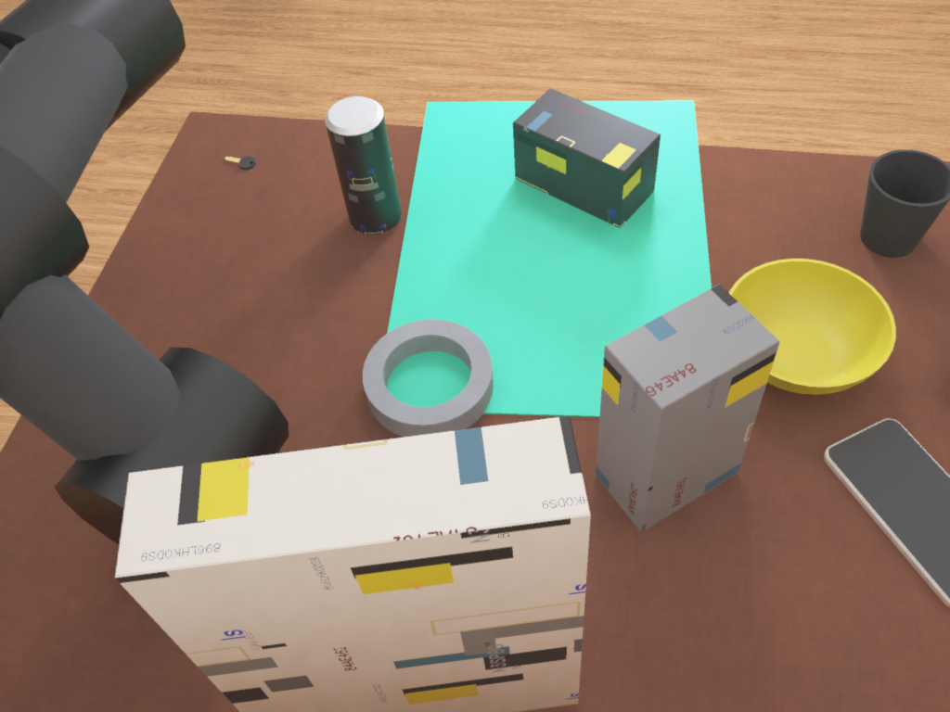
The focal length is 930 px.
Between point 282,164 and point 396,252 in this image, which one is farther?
point 282,164

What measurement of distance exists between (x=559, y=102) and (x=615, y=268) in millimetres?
177

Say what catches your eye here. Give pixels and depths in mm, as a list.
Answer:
- bowl [818, 324]: 815 mm

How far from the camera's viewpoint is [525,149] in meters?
0.91

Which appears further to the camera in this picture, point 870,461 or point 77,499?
point 870,461

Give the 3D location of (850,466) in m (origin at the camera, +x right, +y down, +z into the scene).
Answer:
(0.293, 0.087, 0.725)

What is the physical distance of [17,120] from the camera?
607mm

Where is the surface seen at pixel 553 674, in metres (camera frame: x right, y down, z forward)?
(0.049, 0.200, 0.583)

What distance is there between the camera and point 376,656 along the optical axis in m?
0.53

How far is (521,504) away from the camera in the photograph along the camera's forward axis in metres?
0.42

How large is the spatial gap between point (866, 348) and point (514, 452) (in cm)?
46.6

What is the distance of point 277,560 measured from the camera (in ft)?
1.36

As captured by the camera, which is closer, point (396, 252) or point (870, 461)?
point (870, 461)

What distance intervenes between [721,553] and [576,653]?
0.19m

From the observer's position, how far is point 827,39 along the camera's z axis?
2.04 metres

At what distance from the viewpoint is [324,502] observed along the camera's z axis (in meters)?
0.43

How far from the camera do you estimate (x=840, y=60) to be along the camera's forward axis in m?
2.00

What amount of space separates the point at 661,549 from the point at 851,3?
185.0 centimetres
